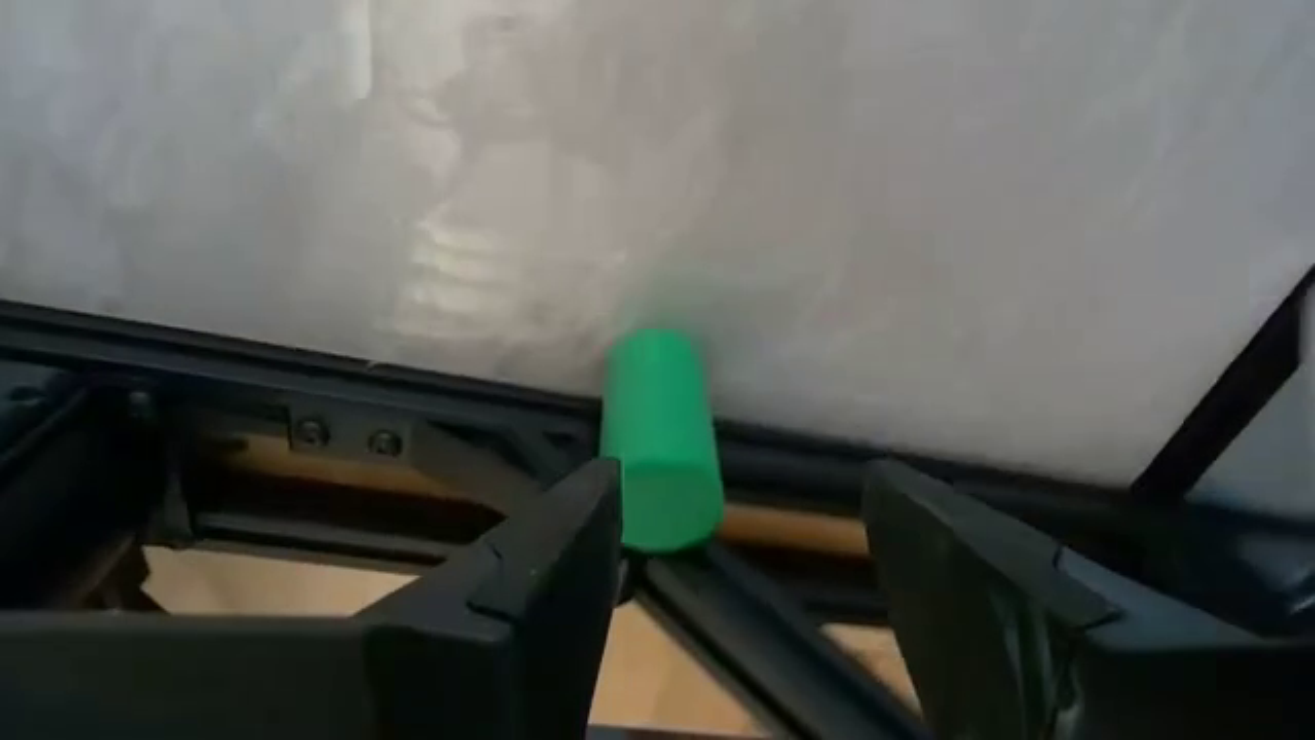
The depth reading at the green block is 16 centimeters.
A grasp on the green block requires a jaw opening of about 3 centimeters.
